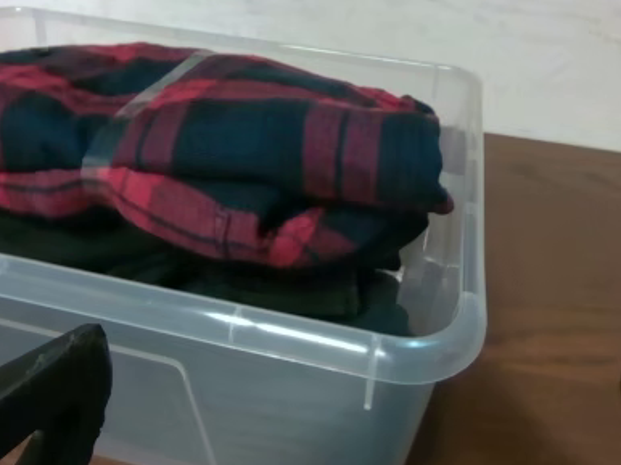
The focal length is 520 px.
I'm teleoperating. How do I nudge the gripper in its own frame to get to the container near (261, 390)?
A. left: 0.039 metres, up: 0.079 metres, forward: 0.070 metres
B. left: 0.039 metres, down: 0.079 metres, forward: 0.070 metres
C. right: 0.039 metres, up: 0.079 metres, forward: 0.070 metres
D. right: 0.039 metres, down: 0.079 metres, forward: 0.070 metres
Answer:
B.
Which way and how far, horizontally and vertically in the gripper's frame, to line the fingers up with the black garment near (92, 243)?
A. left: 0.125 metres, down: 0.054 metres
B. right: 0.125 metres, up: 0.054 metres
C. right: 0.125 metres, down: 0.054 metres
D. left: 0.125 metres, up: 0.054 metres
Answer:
A.
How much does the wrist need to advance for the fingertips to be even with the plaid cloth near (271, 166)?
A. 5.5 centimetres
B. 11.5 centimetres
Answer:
B.
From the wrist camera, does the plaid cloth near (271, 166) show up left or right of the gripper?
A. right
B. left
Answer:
B.
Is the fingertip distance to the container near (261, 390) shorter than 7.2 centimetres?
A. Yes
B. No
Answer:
B.
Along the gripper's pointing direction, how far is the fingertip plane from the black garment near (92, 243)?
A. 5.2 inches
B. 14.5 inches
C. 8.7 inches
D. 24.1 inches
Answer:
A.
